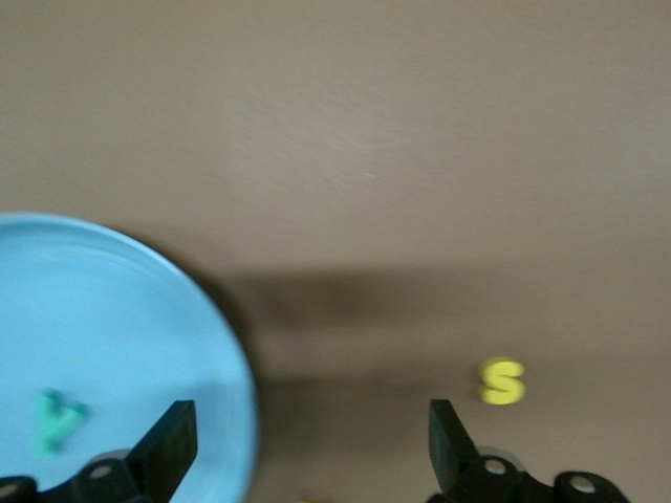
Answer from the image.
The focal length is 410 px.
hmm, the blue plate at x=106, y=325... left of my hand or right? Hmm, left.
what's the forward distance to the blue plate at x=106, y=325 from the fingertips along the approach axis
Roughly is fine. 5 cm or so.
